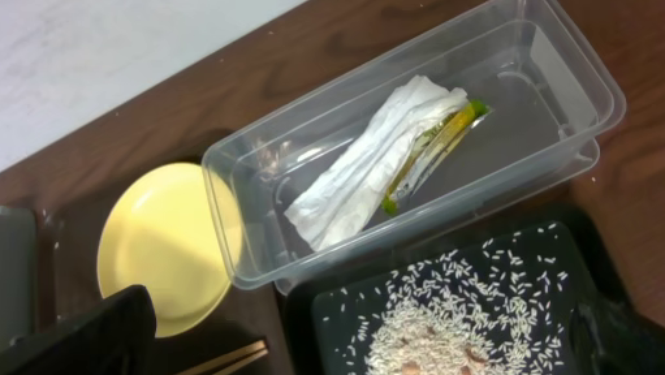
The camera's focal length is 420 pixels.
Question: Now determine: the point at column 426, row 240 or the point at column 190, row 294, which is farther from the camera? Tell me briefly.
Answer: My answer is the point at column 190, row 294.

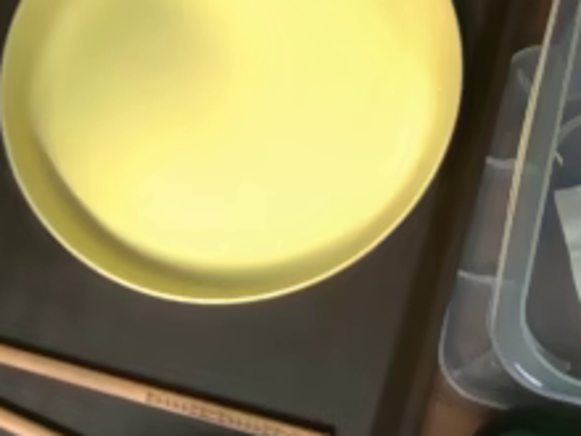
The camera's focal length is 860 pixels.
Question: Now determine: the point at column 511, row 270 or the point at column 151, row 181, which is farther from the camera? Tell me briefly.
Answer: My answer is the point at column 151, row 181.

